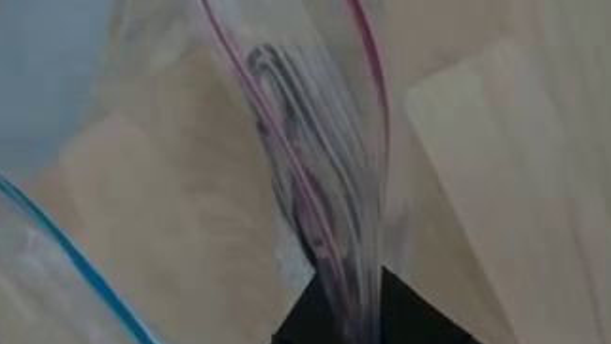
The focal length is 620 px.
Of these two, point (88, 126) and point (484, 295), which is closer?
point (484, 295)

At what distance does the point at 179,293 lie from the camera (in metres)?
0.225

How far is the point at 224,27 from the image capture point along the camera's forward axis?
223 millimetres

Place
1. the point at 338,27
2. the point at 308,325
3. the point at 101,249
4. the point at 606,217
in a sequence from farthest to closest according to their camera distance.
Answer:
the point at 101,249 → the point at 338,27 → the point at 606,217 → the point at 308,325

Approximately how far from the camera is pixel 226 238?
0.727 feet

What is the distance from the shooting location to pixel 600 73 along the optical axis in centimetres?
19.3

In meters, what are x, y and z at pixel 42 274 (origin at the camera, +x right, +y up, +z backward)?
(-0.103, -0.040, -0.240)

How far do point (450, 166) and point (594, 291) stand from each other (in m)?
0.059

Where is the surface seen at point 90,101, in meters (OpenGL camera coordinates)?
(-0.083, 0.027, -0.237)

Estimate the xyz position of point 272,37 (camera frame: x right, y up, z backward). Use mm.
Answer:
(-12, 47, -217)

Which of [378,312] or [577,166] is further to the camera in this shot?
[577,166]

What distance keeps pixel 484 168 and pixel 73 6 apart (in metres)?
0.167

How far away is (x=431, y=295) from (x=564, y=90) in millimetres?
79

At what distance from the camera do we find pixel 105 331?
0.232m

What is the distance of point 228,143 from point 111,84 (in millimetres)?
53

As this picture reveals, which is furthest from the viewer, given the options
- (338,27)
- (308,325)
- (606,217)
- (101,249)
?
(101,249)

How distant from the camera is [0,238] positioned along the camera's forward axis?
0.802 ft

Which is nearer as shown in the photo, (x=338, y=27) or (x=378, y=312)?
(x=378, y=312)

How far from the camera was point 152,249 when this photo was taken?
8.99 inches

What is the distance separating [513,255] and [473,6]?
0.271ft

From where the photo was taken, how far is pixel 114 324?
23.1cm

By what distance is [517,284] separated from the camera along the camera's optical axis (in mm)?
196

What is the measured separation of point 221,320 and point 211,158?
58 millimetres
